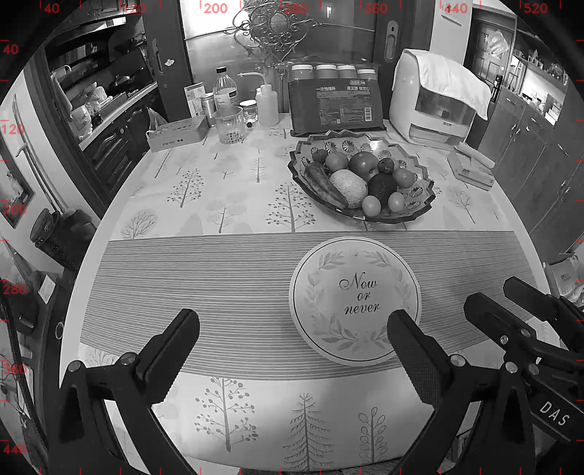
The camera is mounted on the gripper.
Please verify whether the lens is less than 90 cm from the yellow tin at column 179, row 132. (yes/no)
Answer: Yes
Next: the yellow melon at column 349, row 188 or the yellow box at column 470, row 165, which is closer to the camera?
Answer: The yellow melon
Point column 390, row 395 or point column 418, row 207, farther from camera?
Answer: Point column 418, row 207
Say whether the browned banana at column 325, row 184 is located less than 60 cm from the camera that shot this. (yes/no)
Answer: Yes
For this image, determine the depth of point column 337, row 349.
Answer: 26.7 cm
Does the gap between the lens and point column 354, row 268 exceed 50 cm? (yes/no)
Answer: No
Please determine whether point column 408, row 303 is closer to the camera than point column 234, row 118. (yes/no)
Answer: Yes
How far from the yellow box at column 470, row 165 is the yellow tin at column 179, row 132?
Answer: 82.2 cm
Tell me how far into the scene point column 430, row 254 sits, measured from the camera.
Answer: 34.3 cm
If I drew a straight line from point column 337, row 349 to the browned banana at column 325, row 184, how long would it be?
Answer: 23.8 cm
